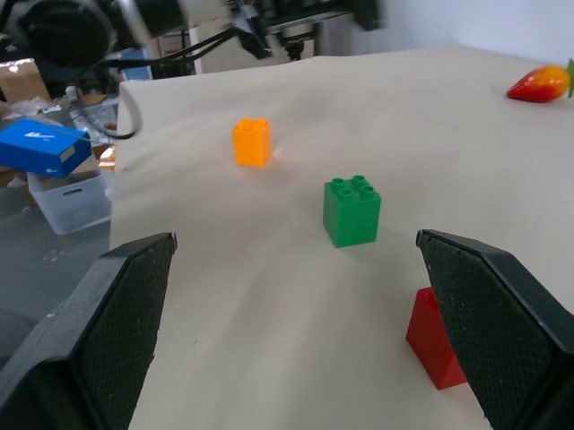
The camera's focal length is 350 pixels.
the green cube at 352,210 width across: 4.2 centimeters
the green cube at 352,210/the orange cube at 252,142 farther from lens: the orange cube
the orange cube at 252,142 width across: 4.2 centimeters
